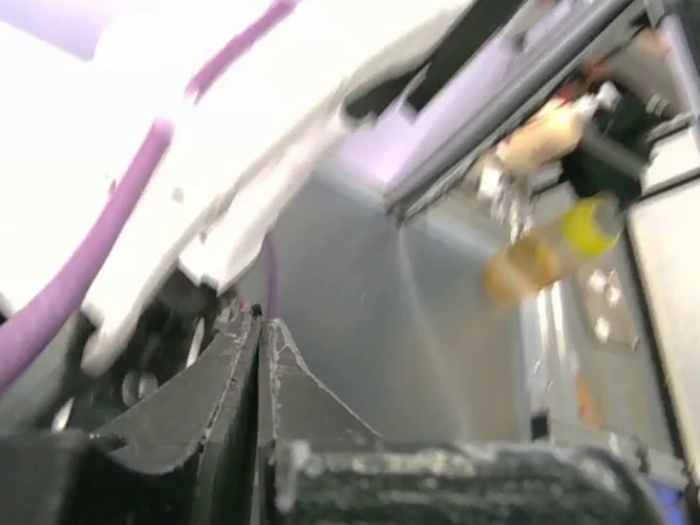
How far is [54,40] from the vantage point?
0.675 meters

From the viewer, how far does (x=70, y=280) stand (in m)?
0.135

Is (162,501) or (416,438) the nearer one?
(162,501)

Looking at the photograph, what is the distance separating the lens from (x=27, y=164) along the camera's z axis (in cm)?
14.4

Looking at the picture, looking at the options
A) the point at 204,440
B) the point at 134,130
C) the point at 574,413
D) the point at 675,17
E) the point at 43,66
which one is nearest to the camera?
the point at 204,440

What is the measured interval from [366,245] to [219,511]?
0.686 m

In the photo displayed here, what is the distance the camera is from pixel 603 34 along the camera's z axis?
588 mm

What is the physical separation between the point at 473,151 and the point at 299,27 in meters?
0.584

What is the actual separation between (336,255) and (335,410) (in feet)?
2.105

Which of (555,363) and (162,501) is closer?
(162,501)

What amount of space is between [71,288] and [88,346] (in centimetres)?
1.7

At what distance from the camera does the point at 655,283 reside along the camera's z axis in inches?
104.70

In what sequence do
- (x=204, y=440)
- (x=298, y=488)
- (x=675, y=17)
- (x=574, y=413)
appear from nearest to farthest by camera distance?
(x=298, y=488) → (x=204, y=440) → (x=675, y=17) → (x=574, y=413)

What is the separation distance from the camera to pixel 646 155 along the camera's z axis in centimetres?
134.1

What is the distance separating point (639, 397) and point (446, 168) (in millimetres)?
1926

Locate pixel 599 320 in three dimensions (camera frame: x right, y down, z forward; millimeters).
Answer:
(935, 221, 2445)

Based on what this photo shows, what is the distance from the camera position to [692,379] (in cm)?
237.3

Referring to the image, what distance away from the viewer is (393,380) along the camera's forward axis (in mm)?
689

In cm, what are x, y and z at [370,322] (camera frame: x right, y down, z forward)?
(2.1, 6.8, 70.8)

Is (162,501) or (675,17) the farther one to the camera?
(675,17)

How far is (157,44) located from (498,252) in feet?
2.453

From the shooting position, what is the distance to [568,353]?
855mm

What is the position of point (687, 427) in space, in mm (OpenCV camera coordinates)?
(1186, 584, 2313)
